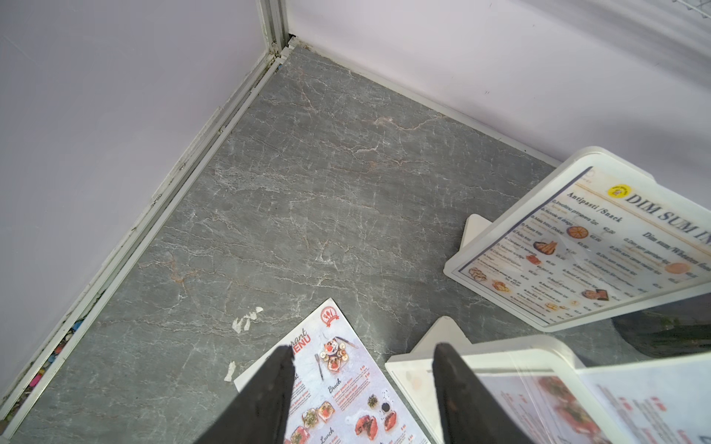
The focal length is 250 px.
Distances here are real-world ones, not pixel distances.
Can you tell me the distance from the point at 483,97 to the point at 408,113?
137 mm

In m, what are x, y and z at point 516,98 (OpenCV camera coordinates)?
(0.271, -0.193, 0.429)

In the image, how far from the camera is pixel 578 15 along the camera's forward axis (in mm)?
321

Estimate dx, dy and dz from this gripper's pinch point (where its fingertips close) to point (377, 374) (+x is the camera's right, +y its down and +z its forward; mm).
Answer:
(23, 132, 216)

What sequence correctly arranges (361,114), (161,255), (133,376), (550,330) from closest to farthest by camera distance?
1. (133,376)
2. (161,255)
3. (550,330)
4. (361,114)

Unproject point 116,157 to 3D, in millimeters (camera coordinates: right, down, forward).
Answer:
(-300, -71, 309)

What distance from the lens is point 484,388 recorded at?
0.071 meters

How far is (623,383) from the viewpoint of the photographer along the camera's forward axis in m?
0.123

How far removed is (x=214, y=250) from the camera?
33.2 centimetres

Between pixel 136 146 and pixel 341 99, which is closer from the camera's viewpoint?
pixel 136 146

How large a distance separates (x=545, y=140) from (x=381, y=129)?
30.8cm

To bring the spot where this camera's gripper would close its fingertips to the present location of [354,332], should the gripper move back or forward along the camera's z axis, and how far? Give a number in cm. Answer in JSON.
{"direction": "forward", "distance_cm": 22.7}

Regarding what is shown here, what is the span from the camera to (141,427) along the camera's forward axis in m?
0.266

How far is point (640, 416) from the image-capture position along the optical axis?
0.126m

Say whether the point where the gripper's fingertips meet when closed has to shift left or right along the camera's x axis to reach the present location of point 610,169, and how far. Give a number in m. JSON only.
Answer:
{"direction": "right", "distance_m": 0.193}

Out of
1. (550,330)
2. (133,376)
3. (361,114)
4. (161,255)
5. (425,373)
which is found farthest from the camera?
(361,114)

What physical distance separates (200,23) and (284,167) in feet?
0.696

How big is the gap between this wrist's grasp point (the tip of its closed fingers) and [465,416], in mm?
40

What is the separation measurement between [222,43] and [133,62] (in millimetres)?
143

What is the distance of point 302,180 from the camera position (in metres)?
0.381

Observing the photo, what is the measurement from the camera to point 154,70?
1.024ft

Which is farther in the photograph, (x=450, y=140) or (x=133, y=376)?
(x=450, y=140)

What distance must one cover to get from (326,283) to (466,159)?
0.308m

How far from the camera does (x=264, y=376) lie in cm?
7.6

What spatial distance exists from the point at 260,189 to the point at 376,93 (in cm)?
26.3

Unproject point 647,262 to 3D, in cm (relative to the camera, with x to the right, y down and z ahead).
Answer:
(26.3, 3.7, 22.6)
